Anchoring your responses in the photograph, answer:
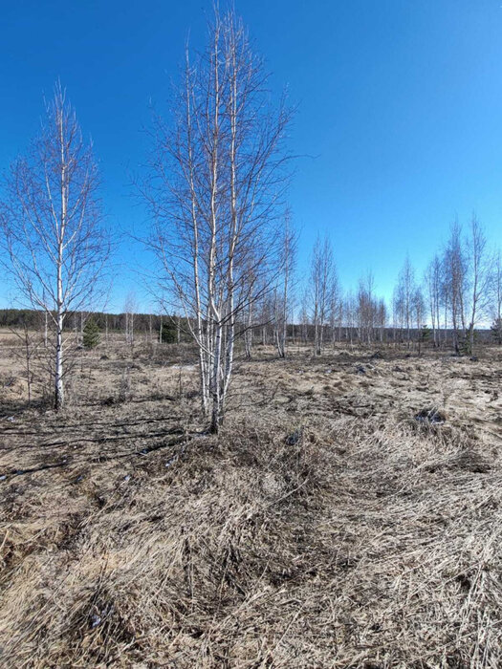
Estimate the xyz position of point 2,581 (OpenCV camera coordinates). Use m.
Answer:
(-1.60, 1.59, 1.86)

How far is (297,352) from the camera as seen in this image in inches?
874

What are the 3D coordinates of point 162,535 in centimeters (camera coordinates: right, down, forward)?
(-70, 159, 227)

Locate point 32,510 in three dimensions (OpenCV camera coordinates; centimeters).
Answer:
(-194, 157, 257)

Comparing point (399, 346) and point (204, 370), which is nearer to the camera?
point (204, 370)

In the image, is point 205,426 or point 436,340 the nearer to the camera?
point 205,426

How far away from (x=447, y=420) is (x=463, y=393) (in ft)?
10.1

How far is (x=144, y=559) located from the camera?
2.04 metres

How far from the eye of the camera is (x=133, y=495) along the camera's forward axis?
9.18 ft

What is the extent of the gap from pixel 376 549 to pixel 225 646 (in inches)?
49.7

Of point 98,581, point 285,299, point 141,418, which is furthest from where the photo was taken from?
point 285,299

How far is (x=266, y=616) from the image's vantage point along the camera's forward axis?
5.47ft

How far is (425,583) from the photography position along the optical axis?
1873 millimetres

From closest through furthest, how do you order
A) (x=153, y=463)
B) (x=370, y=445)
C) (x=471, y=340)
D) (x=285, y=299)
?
(x=153, y=463) < (x=370, y=445) < (x=285, y=299) < (x=471, y=340)

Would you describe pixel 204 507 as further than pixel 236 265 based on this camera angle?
No

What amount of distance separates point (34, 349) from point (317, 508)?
5.85 m

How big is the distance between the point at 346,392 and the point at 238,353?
10.3 feet

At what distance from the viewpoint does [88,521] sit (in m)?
2.43

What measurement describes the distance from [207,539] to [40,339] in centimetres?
574

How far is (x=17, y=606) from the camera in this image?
1.68m

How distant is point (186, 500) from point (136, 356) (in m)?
14.8

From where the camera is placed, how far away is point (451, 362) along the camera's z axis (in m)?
14.1

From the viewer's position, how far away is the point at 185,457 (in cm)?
349
